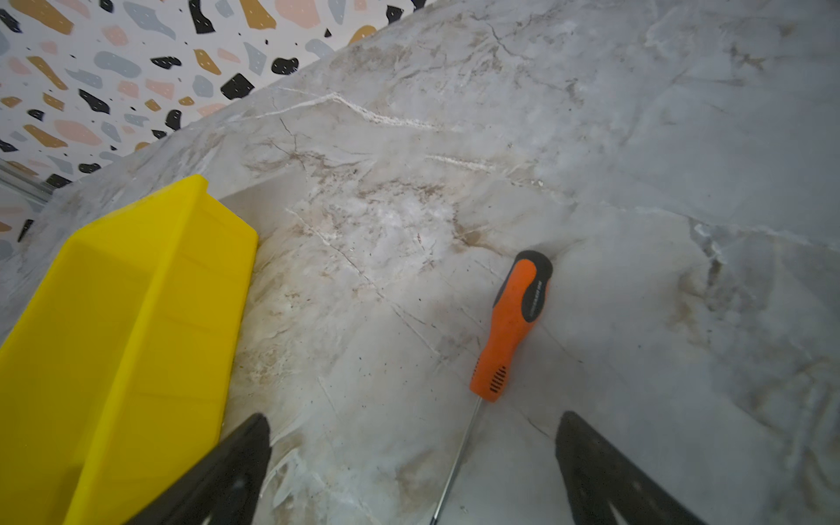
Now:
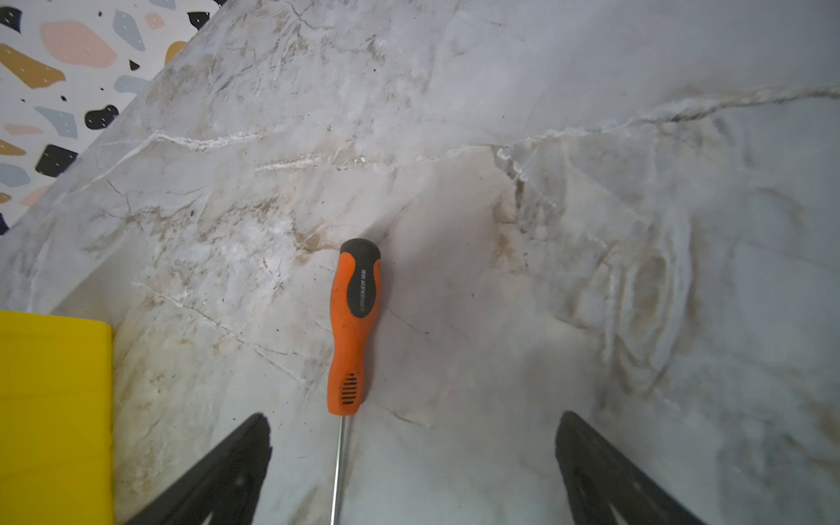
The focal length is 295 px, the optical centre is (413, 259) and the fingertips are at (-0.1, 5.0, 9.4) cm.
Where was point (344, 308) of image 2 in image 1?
[516, 307]
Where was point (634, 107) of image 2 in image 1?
out of view
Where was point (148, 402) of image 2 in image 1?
[279, 312]
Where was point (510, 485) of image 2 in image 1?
out of view
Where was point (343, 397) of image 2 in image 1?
[491, 383]
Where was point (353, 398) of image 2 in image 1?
[498, 389]
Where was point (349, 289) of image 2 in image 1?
[526, 293]
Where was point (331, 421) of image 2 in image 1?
[461, 400]
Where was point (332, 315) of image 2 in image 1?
[497, 309]
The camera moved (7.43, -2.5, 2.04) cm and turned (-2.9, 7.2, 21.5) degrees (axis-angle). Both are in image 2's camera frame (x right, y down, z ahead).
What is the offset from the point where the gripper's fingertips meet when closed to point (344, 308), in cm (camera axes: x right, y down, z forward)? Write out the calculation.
Match in image 1: (516, 307)
Lens distortion: small
With the camera's turn undone = (516, 307) rotated by (2.9, -7.2, -21.5) degrees = (484, 258)
Parallax in x = 484 - 344 = 140 px
Pixels from centre = 484 - 413 = 71 px
Depth = (focal length * move right - pixels from centre * move ahead) / parallax = (295 * 7.43 - 71 * 2.04) / 140 = (2191.85 - 144.84) / 140 = 2047.01 / 140 = 14.6 cm
Right of the camera = (x - centre x) * depth / focal length = (344 - 413) * 14.6 / 295 = -3.4 cm
Down from the camera = (y - centre y) * depth / focal length = (308 - 259) * 14.6 / 295 = 2.4 cm
From the fingertips = (right, down, depth) - fingertips = (-3.4, 2.4, 14.6) - (-0.1, 5.0, 9.4) = (-3.3, -2.6, 5.2) cm
Would closing now pinch that exact spot? no
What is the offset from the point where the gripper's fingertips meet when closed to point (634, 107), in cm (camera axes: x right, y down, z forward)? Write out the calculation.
Match in image 1: out of view, so can't triangulate
Estimated depth ~ 14.4 cm
Right of the camera ~ 10.8 cm
Down from the camera ~ -6.9 cm
From the fingertips = (right, down, depth) - fingertips = (10.8, -6.9, 14.4) - (-0.1, 5.0, 9.4) = (10.9, -11.9, 5.0) cm
Would closing now pinch that exact spot? no
